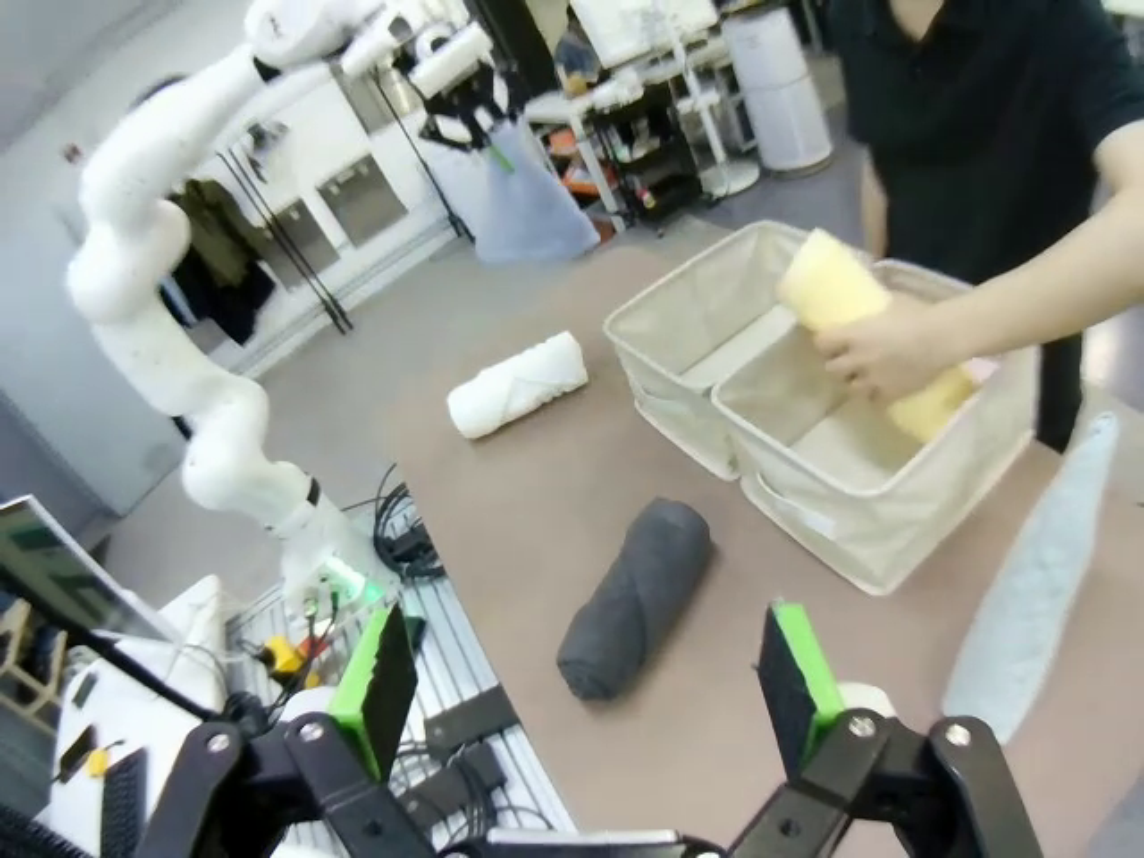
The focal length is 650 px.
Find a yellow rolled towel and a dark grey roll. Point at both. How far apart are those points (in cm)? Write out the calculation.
Yellow rolled towel: at (833, 286), depth ≈ 54.5 cm
Dark grey roll: at (637, 594), depth ≈ 57.8 cm
Difference across the image ≈ 33.0 cm
Depth difference = 57.8 - 54.5 = 3.3 cm
Total distance = sqrt(difference across the image^2 + depth difference^2) = sqrt(33.0^2 + 3.3^2) = 33.2 cm
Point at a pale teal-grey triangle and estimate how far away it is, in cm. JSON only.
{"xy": [1043, 583], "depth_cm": 37.1}
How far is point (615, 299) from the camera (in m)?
1.11
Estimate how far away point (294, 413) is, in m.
3.41
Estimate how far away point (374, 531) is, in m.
1.12
